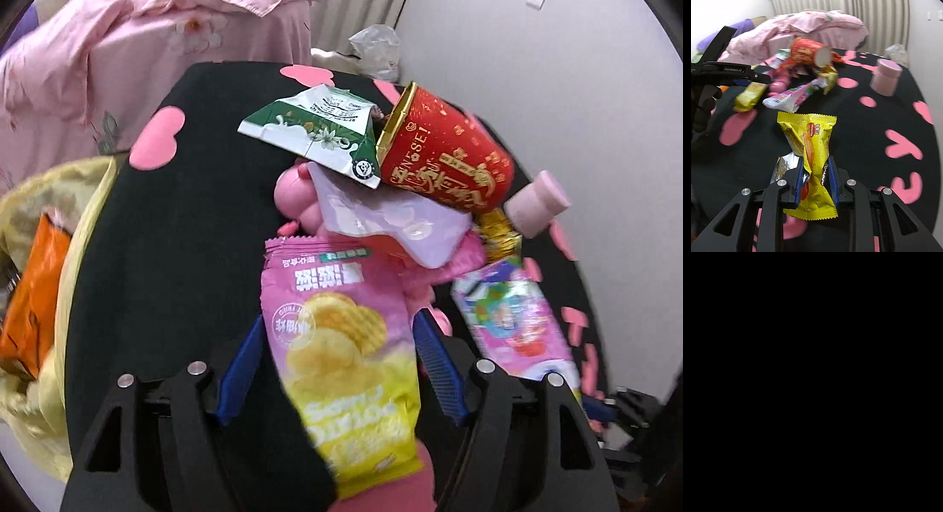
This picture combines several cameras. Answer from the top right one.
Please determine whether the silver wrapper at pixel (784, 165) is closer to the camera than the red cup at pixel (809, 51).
Yes
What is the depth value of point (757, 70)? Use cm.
32 cm
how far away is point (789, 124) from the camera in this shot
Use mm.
124 mm
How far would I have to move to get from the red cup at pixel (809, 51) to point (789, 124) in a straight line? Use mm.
168 mm
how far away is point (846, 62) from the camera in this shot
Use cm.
32 cm
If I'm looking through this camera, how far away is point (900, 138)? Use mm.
150 mm
